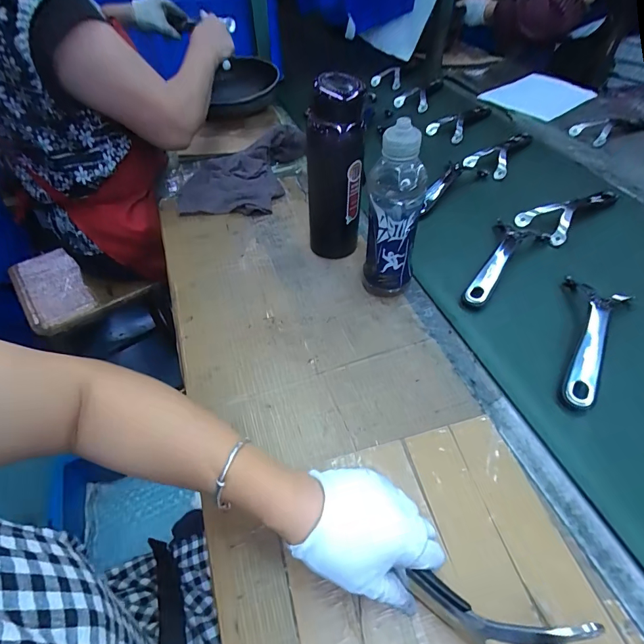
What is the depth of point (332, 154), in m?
0.508
